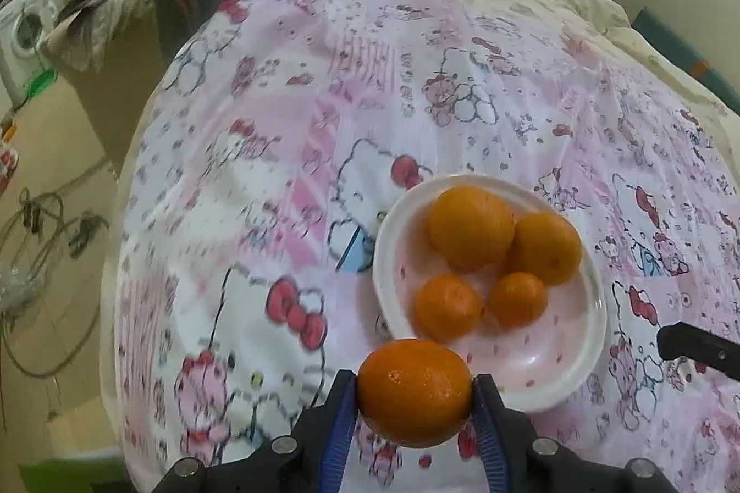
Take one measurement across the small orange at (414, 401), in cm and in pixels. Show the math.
True size ~ 3.8 cm
Edge pixels: (414, 339), (414, 447)
Apparent size = 447 - 339 = 108 px
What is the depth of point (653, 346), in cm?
27.7
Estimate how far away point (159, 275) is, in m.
0.196
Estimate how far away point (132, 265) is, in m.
0.213
